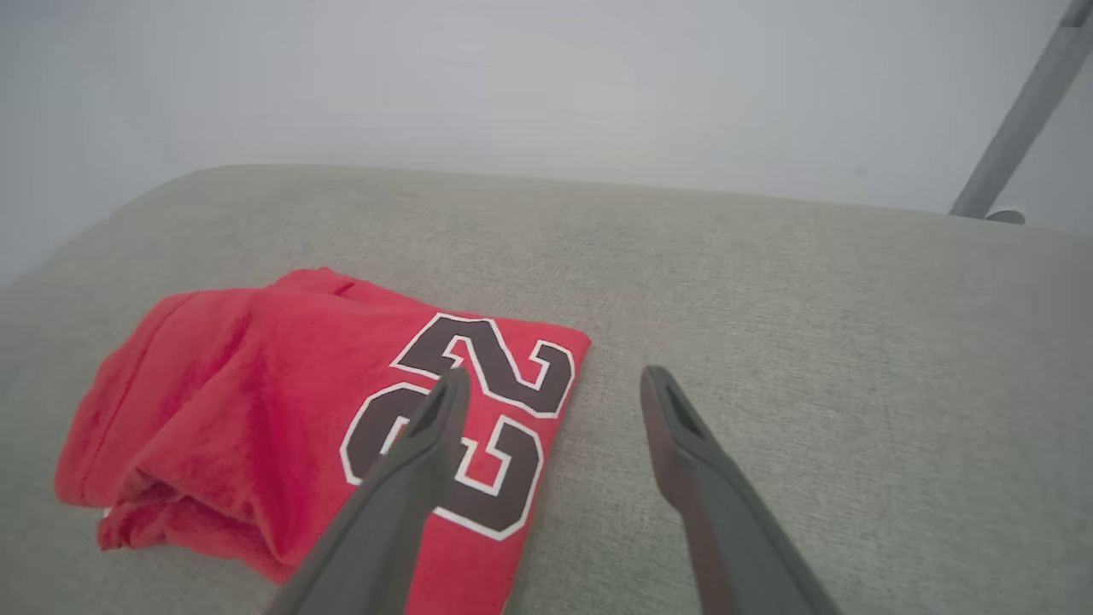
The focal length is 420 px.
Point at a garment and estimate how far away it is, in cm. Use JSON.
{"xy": [260, 385], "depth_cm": 18.5}
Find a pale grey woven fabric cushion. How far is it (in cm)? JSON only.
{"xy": [871, 334], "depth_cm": 22.8}
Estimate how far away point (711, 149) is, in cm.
49.4
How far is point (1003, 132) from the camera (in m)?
0.403
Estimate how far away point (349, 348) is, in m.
0.200
